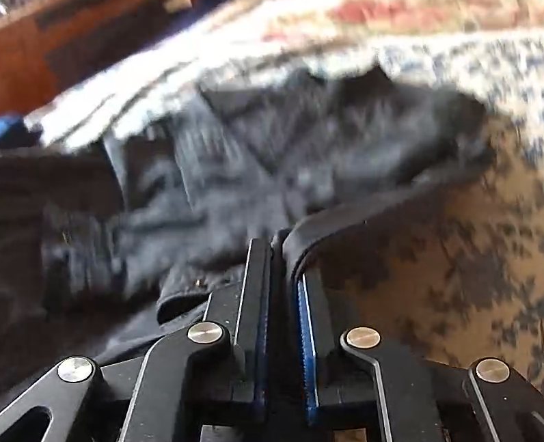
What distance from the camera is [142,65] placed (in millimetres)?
1037

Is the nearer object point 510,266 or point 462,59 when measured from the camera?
point 510,266

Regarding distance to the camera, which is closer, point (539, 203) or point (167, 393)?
point (167, 393)

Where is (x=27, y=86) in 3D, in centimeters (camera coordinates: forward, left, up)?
(125.6, 87.4, 43.8)

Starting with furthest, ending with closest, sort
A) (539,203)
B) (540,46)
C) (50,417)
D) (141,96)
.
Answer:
(141,96) > (540,46) > (539,203) > (50,417)

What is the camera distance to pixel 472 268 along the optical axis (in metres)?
0.331

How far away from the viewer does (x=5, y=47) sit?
1135 millimetres

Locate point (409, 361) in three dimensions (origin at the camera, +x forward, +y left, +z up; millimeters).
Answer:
(73, -25, -27)

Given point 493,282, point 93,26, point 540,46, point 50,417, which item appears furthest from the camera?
point 93,26

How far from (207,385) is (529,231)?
0.372m

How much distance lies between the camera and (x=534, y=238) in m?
0.338

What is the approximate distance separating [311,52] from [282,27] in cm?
29.5

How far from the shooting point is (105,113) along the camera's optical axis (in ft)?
2.643

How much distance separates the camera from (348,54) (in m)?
0.778

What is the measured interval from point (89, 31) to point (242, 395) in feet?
5.773

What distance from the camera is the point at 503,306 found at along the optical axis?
290 millimetres

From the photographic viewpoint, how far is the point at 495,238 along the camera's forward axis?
0.352 metres

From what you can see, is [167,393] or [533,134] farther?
[533,134]

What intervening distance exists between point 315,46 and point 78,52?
1.101m

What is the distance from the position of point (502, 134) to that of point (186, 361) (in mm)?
513

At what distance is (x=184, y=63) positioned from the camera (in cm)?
94.1

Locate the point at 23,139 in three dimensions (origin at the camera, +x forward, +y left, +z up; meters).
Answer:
(0.689, 0.473, 0.136)

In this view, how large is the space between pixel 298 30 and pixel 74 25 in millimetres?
980
